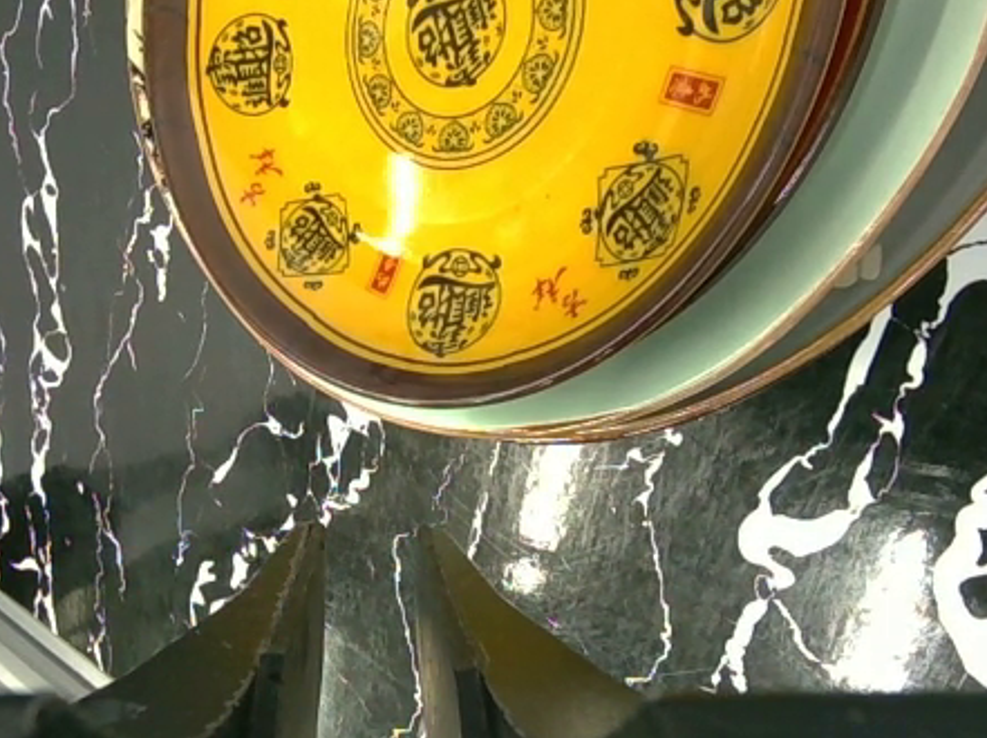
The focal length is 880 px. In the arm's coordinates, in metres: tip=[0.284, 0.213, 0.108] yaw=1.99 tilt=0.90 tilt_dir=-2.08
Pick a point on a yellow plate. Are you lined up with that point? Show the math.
Yellow plate: at (475, 124)
Where the gripper would land if lowered vertically: (600, 446)
Gap right in the picture ≈ -0.006 m
Gap up in the picture ≈ 0.074 m
Picture right, in the arm's axes = (cos(yaw), sin(yaw)) = (cos(1.99), sin(1.99)) = (-0.407, 0.913)
Picture up, in the arm's axes = (-sin(yaw), cos(yaw)) = (-0.913, -0.407)
Move = gap right * picture right + gap up * picture up = -0.006 * (-0.407, 0.913) + 0.074 * (-0.913, -0.407) = (-0.065, -0.036) m
Goal = tip + move = (0.284, 0.213) + (-0.065, -0.036) = (0.219, 0.177) m
Length of the move = sqrt((-0.065)^2 + (-0.036)^2) = 0.074 m
Lined up (within 0.02 m)? 0.074 >= 0.02, so no
